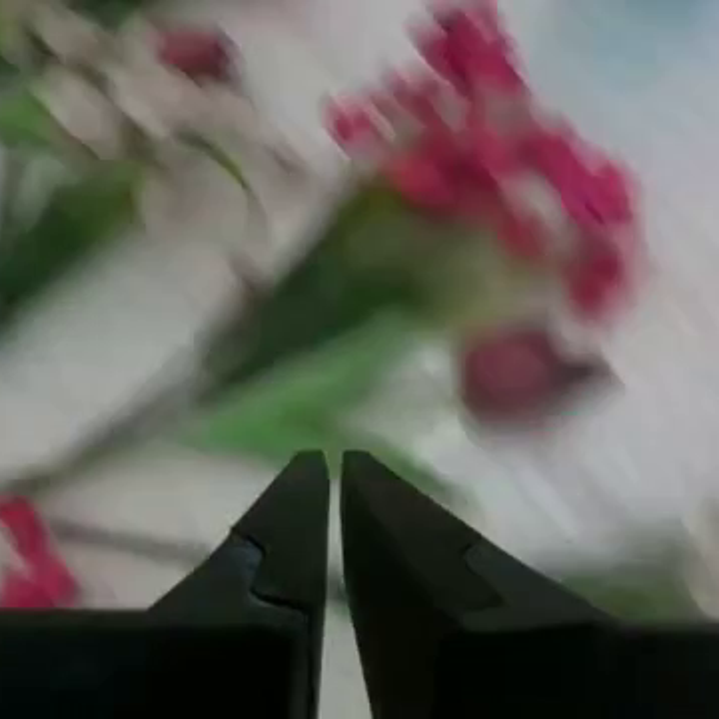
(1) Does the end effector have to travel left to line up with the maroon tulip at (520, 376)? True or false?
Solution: False.
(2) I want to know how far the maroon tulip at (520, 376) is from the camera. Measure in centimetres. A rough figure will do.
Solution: 22
